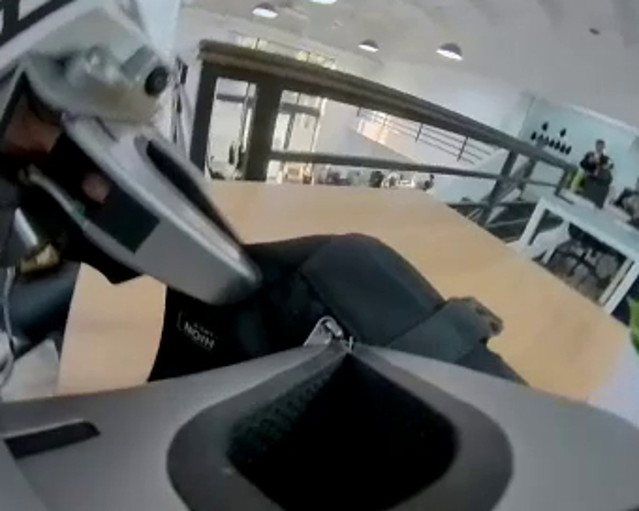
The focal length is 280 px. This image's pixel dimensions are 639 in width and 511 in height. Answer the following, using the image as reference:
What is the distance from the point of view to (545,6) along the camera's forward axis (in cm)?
280.2

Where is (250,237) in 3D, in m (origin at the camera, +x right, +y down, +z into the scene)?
(-0.101, -0.025, 0.414)

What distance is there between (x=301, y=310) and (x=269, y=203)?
0.415 meters

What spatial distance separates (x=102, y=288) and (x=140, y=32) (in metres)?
0.266

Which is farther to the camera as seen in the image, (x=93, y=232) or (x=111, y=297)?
(x=111, y=297)

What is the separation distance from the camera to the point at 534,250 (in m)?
2.322

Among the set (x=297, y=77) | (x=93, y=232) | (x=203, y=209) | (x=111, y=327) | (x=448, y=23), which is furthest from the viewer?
(x=448, y=23)

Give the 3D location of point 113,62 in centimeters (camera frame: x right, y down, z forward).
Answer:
(-9.6, -8.2, 9.6)

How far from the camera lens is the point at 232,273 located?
12.3 centimetres

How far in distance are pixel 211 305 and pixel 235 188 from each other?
1.451ft

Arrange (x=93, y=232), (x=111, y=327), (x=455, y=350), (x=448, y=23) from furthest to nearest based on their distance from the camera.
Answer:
(x=448, y=23), (x=111, y=327), (x=455, y=350), (x=93, y=232)

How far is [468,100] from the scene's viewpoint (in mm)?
5153

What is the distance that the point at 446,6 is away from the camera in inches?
163.00

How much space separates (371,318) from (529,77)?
668.1 cm

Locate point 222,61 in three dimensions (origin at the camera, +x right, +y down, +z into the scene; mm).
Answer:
(-208, -388, 487)

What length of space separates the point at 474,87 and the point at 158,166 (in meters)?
7.013

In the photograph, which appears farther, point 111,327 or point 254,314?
point 111,327

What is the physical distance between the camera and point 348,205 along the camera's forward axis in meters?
0.592

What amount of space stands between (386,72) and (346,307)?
7654mm

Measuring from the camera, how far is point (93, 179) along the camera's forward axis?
8.9cm

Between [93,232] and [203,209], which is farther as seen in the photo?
[203,209]

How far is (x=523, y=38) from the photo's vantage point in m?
3.794

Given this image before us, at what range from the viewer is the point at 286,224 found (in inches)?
18.43
